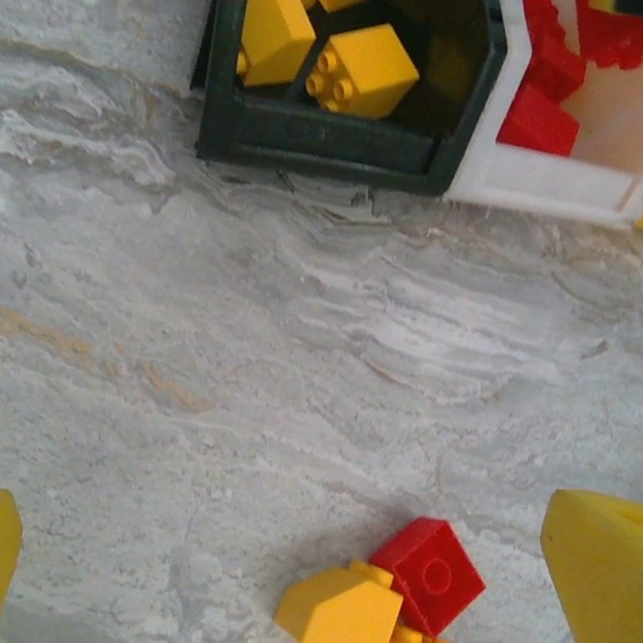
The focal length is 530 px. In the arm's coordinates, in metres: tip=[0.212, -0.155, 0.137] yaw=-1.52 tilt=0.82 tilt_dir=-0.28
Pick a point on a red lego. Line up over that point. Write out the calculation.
Red lego: at (427, 574)
Going straight down, the gripper lands at: (175, 506)
Error right in the image ≈ 0.098 m
Error up in the image ≈ -0.025 m
Image right, in the arm's axes = (cos(yaw), sin(yaw)) = (cos(-1.52), sin(-1.52)) = (0.051, -0.999)
Image up, in the arm's axes = (-sin(yaw), cos(yaw)) = (0.999, 0.051)
Move = error right · image right + error up · image up = 0.098 · (0.051, -0.999) + (-0.025) · (0.999, 0.051) = (-0.020, -0.099) m
Target = tip + move = (0.212, -0.155) + (-0.020, -0.099) = (0.192, -0.254) m
Length of the move = √((-0.020)² + (-0.099)²) = 0.101 m
Lined up already (within 0.02 m)? 0.101 ≥ 0.02, so no
